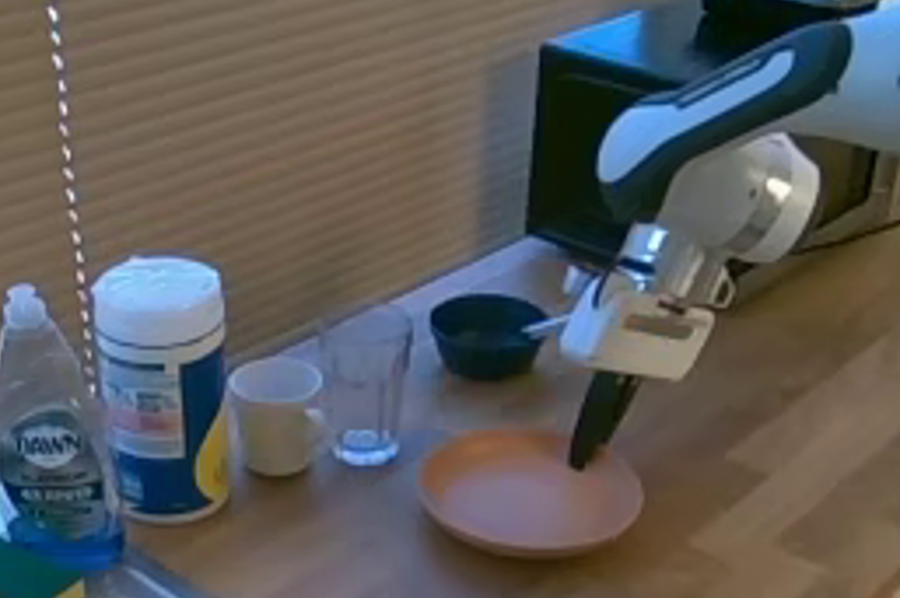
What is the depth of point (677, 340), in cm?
126.8
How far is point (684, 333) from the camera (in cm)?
127.8
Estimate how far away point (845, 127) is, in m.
0.934
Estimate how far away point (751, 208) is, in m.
1.081
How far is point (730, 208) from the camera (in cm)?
108.0
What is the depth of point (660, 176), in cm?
105.5
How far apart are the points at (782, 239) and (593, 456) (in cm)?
26.6
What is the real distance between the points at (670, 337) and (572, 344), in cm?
13.3
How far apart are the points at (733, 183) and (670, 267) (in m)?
0.126
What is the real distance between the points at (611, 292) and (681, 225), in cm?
9.0
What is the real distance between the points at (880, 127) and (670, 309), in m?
0.312
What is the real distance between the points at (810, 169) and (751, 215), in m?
0.063
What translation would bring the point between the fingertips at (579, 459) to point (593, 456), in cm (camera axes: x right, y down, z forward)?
1.0, -0.3, -1.2
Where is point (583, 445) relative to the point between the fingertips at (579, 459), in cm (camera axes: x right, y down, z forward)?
0.0, -1.3, -1.5
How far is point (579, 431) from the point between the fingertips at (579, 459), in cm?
3.0
